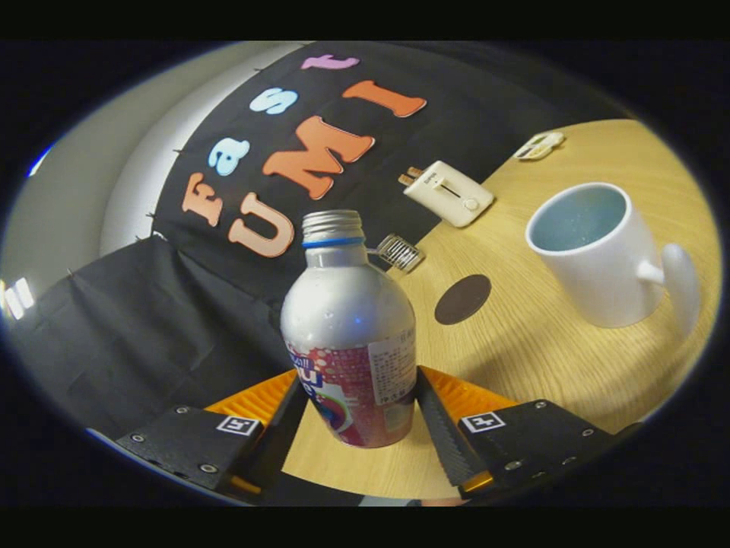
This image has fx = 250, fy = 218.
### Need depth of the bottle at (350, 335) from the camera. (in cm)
9.4

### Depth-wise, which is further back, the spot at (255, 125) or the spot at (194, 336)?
spot at (194, 336)

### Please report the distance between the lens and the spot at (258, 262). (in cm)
118.6

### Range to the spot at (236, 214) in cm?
104.3

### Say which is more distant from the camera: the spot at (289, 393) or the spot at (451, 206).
spot at (451, 206)

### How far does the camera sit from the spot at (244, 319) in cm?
119.2

